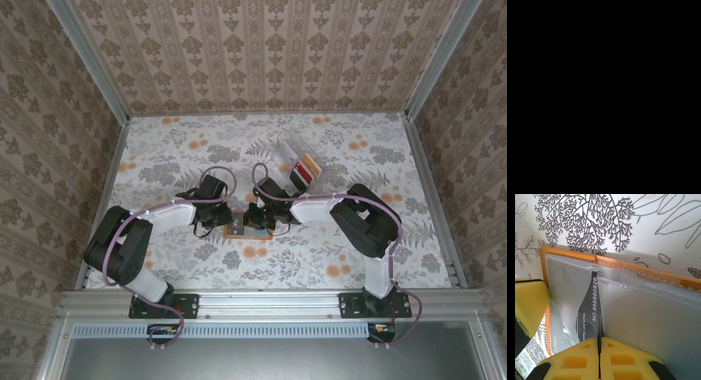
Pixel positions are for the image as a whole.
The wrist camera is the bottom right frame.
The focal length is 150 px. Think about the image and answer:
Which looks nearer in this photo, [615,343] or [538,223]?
[615,343]

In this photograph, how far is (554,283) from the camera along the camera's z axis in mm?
113

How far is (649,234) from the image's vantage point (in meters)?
0.064

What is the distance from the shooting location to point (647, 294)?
0.066 meters

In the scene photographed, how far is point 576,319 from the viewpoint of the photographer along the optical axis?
0.105m

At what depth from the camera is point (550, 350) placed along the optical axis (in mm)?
160

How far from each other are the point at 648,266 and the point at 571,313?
6.6cm

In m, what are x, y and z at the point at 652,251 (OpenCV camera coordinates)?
(0.019, -0.015, 0.065)

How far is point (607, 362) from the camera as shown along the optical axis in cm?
6.4

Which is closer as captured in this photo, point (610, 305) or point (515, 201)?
point (610, 305)

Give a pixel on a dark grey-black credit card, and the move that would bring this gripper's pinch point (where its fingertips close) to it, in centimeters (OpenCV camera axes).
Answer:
(590, 310), offset (-0.5, -2.1, -0.1)

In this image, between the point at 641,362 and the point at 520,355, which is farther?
the point at 520,355

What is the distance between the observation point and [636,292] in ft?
0.228

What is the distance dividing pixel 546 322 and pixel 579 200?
116 millimetres

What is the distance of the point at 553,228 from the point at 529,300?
5.1 cm

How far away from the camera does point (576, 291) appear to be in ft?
0.319

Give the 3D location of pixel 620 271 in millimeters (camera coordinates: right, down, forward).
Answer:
(6, -7, 74)

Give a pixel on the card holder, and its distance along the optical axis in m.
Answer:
(654, 276), 0.066 m

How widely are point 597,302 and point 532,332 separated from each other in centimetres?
4.7
